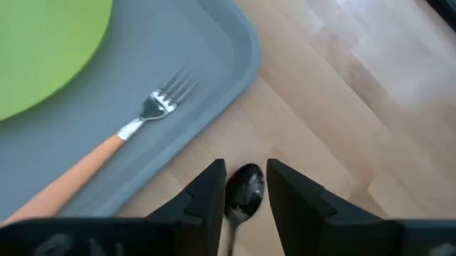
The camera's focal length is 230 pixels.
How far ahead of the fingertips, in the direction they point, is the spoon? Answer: approximately 7.5 centimetres
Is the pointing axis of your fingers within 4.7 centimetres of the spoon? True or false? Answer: false
